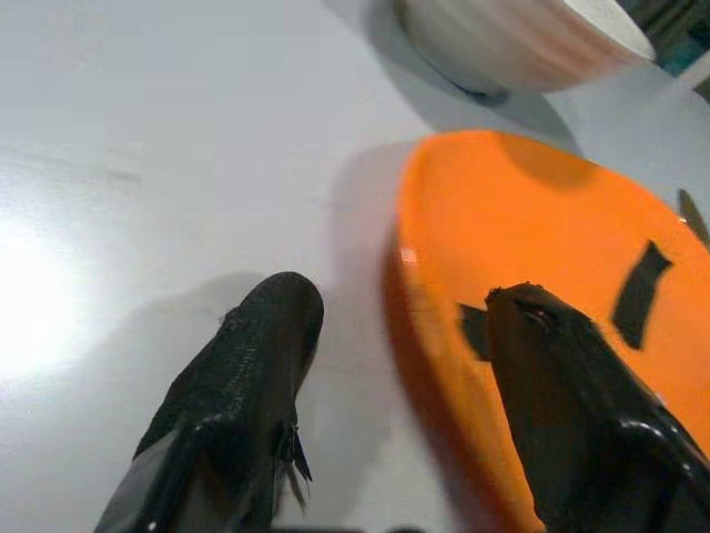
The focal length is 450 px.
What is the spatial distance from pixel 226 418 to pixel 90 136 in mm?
87

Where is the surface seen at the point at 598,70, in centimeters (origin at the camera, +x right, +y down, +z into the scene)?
(10.1, -8.3, 18.9)

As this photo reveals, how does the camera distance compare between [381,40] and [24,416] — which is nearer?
[24,416]

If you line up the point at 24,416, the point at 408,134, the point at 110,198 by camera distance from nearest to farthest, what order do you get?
the point at 24,416 → the point at 110,198 → the point at 408,134

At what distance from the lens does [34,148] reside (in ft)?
0.335

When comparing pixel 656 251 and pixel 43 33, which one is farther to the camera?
pixel 656 251

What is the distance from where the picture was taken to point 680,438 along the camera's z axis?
5.9 centimetres

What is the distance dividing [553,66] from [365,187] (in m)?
0.103

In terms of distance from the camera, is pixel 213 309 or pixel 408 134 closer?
pixel 213 309

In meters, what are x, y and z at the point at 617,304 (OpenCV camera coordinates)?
(0.112, 0.016, 0.195)

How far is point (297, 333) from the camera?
0.089 meters

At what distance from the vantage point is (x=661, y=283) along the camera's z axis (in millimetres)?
220

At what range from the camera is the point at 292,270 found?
120mm

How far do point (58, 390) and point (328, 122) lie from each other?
0.389 ft

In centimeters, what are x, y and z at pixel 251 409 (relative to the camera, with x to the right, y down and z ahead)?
(-1.5, 2.0, 6.3)

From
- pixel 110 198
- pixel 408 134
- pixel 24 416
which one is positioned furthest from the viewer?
pixel 408 134

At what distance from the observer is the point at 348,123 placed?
169 mm

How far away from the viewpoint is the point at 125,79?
0.125 m

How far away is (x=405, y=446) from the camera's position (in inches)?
4.31

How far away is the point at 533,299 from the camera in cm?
8.6

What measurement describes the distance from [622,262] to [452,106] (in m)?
0.111

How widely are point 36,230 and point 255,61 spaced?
98 millimetres

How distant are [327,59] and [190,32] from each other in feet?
0.185
